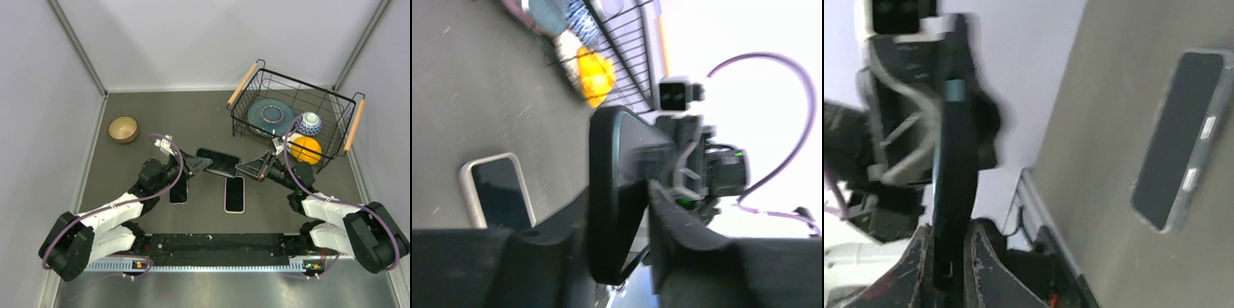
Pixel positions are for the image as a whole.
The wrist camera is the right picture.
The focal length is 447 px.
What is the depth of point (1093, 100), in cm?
58.5
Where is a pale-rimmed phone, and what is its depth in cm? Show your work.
Location: (1185, 140)
Edges: (1150, 225), (1216, 49)
Size in pixels = sqrt((1216 - 1150)^2 + (225 - 49)^2) = 188 px
Actual size ≈ 14.9 cm
Depth = focal length * actual size / size in pixels = 447 * 14.9 / 188 = 35.4 cm
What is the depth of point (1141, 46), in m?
0.482
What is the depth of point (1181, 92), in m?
0.370
